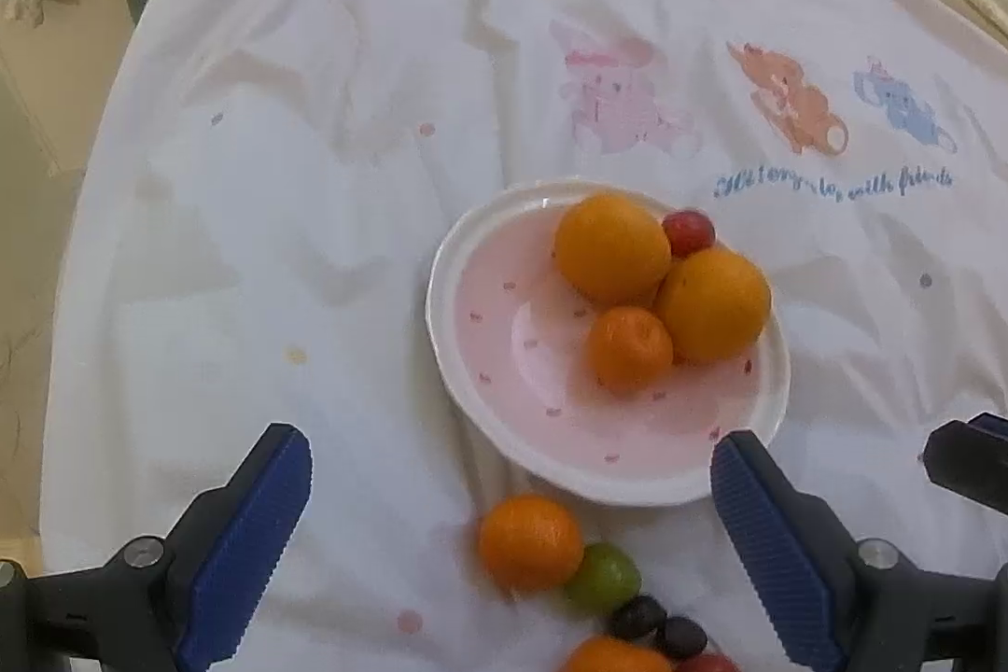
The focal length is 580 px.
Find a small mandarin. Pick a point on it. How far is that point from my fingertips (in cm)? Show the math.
Where the fingertips would meet: pixel (509, 430), depth ≈ 13.1 cm
Small mandarin: pixel (630, 347), depth ≈ 27.0 cm
Forward = object depth - fingertip depth = 27.0 - 13.1 = 13.9 cm
Right of the fingertips ≈ 5.8 cm
Down from the fingertips ≈ -0.3 cm
Straight-line distance = √(forward² + right² + down²) = √(13.9² + 5.8² + (-0.3)²) = 15.1 cm
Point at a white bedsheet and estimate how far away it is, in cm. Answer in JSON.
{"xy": [339, 75], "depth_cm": 37.1}
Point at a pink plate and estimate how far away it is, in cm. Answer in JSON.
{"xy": [507, 336], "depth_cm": 29.6}
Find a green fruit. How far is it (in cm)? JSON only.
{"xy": [605, 576], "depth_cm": 21.5}
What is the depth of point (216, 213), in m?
0.284
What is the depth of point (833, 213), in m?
0.374
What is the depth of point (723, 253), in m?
0.288
